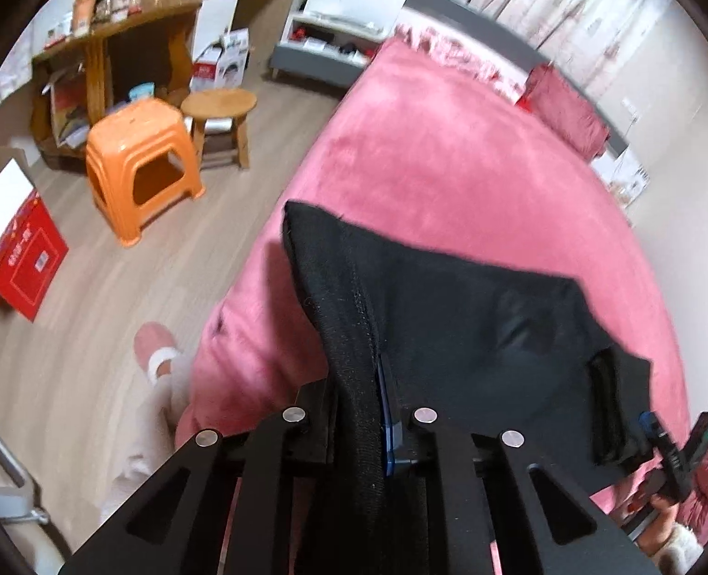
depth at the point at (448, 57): 37.6 in.
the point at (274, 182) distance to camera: 34.1 in.
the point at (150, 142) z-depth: 18.7 in.
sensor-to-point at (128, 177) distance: 18.5 in.
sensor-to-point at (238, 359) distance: 6.1 in.
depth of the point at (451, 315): 7.4 in.
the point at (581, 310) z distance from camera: 9.6 in.
